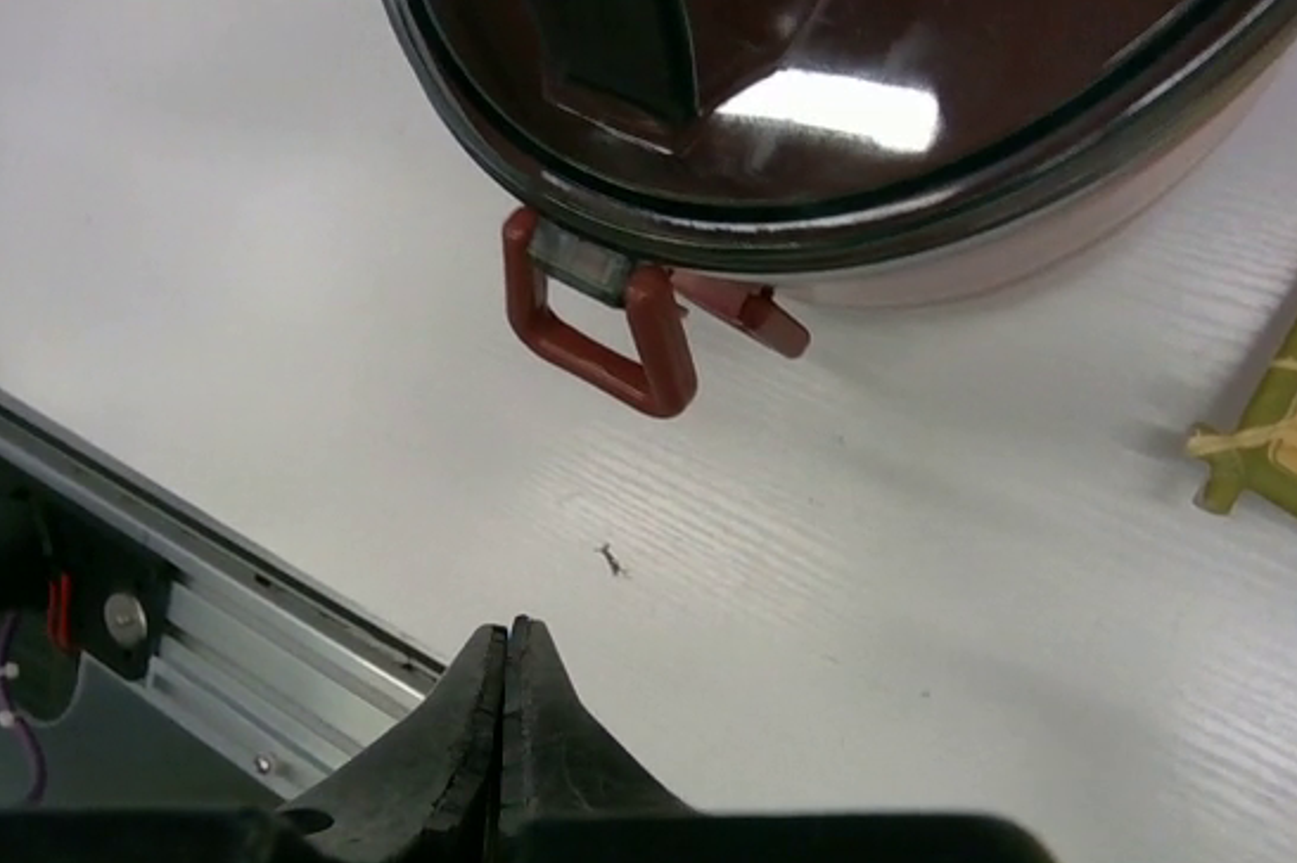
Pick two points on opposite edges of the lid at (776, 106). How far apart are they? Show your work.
True size ~ 9.9 cm
Endpoints: (442, 106), (1186, 106)
Size in pixels = 1186 - 442 = 744 px
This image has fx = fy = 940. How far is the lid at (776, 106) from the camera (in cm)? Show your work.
Distance = focal length * true size / size in pixels = 940 * 9.9 / 744 = 12.5 cm
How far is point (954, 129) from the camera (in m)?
0.112
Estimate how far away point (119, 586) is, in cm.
46.9
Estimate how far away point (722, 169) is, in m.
0.125
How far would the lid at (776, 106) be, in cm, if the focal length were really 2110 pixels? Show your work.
Distance = focal length * true size / size in pixels = 2110 * 9.9 / 744 = 28.1 cm
